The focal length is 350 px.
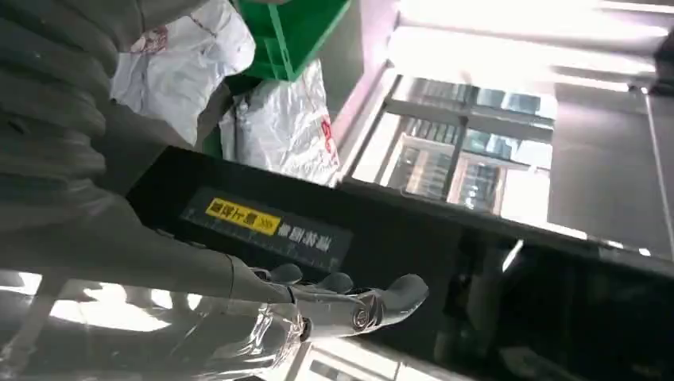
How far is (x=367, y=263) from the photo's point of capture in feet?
1.123

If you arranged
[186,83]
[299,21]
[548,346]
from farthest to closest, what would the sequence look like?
[299,21] → [186,83] → [548,346]

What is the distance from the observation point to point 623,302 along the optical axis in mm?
294

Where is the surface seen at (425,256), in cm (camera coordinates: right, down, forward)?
(8.6, 6.3, 33.9)

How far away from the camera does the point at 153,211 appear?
1.353 feet

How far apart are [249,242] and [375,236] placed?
0.137m

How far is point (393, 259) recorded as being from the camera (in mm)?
341

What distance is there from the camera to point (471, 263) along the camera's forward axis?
1.080 feet

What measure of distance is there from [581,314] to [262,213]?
0.323m

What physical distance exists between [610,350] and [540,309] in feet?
0.183

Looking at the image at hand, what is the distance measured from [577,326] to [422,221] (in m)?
0.160

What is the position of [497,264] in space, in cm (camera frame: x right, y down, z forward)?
(15.2, 6.9, 32.6)

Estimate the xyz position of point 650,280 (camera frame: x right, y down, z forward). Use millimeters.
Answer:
(277, 78, 301)

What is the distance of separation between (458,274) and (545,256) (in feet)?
0.278

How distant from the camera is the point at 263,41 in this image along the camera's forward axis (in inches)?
21.56

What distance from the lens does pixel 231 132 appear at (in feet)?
2.024

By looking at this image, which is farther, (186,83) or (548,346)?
(186,83)

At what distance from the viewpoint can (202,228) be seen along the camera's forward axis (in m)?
0.391

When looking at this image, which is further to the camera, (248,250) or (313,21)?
(313,21)

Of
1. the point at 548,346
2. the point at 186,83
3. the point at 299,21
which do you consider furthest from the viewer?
the point at 299,21

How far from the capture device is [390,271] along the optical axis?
13.20 inches

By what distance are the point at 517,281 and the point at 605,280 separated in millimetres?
75
